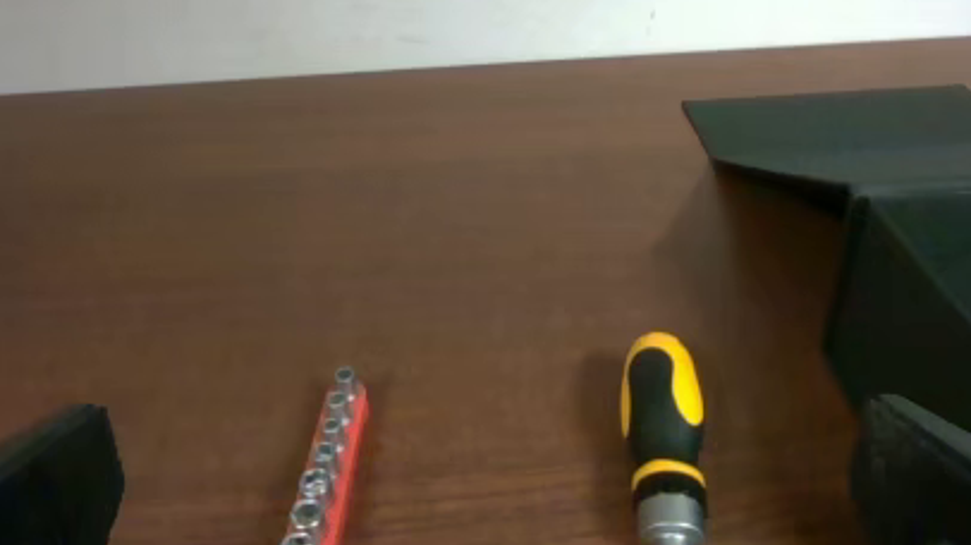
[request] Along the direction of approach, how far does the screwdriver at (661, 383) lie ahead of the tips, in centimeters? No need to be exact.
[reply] 15 cm
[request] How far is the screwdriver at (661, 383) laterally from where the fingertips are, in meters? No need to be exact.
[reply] 0.06 m right
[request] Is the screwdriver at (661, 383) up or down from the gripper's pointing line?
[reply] down
